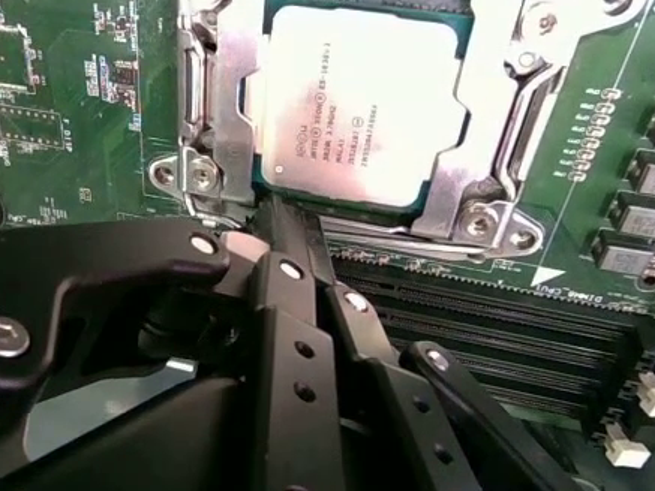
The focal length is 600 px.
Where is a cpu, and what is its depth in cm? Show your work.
Position in the image: (364, 107)
Opposite edges: (267, 93), (463, 120)
Size in pixels = √((463 - 267)² + (120 - 93)²) = 198 px
Actual size ≈ 4.4 cm
Distance = focal length × actual size / size in pixels = 600 × 4.4 / 198 = 13.3 cm
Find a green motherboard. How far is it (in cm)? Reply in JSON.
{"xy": [23, 60], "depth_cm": 15.7}
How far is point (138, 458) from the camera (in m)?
0.072
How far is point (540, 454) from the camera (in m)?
0.103
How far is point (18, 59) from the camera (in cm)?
15.7
